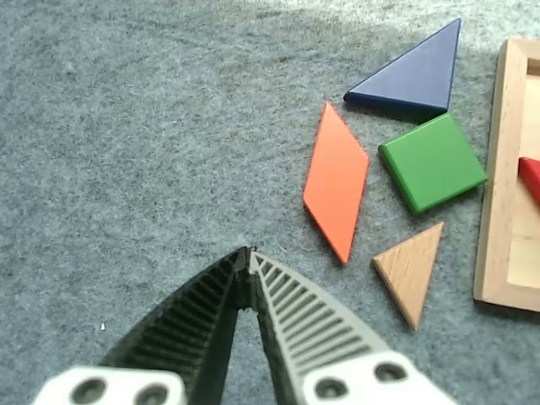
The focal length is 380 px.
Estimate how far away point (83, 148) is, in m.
0.193
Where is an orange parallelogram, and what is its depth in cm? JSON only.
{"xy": [337, 189], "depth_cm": 17.0}
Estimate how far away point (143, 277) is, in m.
0.180
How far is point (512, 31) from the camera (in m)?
0.186
